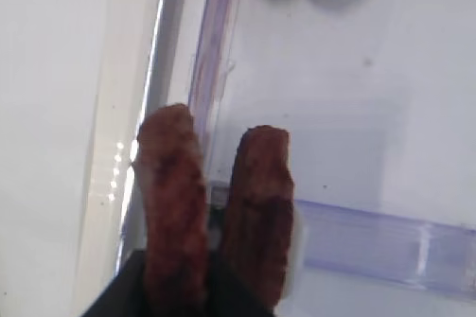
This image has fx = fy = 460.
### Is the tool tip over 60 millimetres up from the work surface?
yes

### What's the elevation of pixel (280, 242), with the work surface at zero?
95 millimetres

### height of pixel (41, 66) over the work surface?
0 millimetres

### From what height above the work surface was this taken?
231 millimetres

